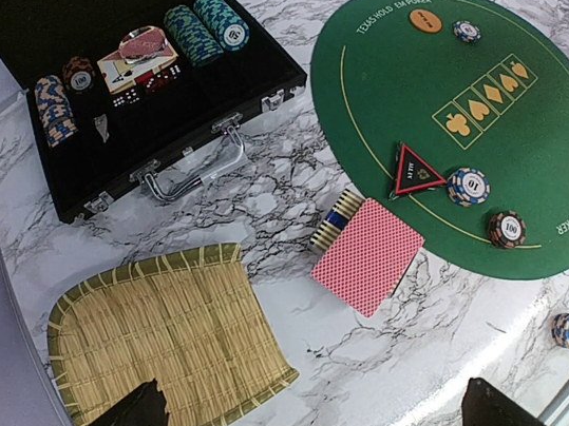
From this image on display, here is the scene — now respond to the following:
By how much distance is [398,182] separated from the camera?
0.342 meters

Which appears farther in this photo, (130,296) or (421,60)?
(421,60)

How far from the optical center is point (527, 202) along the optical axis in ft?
1.142

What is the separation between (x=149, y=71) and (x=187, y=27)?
6.7cm

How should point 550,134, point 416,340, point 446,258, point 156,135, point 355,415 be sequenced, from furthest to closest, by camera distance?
point 550,134 > point 156,135 > point 446,258 > point 416,340 > point 355,415

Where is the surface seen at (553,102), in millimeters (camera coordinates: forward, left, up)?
(402, -392, 167)

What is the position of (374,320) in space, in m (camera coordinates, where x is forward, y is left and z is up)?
(0.311, -0.082, -0.099)

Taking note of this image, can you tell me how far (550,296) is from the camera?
0.314 meters

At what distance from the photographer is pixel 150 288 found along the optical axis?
29.8 centimetres

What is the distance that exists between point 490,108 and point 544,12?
0.364 m

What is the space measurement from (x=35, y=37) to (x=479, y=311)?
57.4 centimetres

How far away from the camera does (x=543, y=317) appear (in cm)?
30.6

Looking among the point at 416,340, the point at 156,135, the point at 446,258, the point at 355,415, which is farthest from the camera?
the point at 156,135

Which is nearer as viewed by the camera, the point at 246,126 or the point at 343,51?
the point at 246,126

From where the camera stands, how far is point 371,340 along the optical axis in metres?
0.305

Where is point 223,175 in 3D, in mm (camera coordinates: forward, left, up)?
(358, 62, 38)

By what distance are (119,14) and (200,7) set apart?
0.335 feet

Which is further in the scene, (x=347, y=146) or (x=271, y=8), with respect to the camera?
(x=271, y=8)

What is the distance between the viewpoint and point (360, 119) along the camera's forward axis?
0.379 m

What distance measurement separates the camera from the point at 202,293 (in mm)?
298

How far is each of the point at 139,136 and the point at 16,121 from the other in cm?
22.1

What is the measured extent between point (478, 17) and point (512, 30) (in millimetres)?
66

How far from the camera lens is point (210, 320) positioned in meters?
0.294
